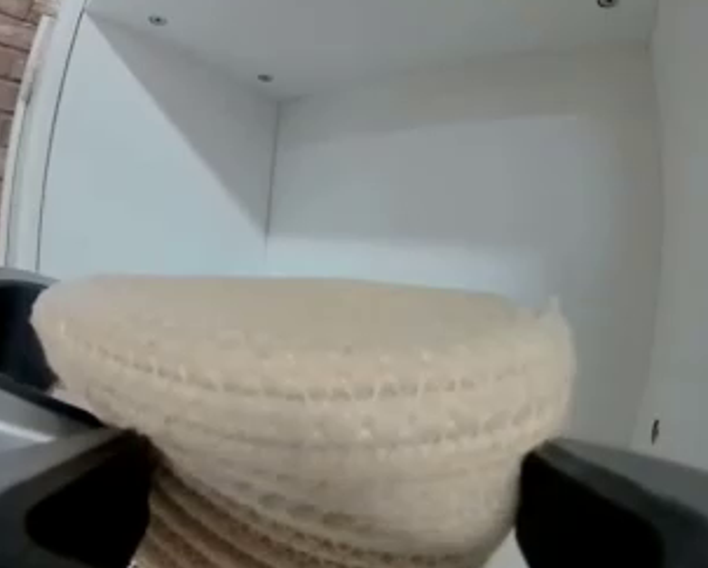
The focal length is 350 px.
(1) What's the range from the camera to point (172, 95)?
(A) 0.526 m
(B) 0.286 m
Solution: (B)
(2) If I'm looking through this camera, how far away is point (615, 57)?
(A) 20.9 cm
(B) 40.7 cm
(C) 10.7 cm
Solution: (A)
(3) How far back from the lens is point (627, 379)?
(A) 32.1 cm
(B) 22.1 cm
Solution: (B)
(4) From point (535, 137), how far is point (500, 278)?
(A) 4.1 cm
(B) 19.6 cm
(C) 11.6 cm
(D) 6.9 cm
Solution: (C)
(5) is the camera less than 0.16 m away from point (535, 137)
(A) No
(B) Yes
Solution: (A)
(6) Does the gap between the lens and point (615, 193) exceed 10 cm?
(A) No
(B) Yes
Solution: (B)
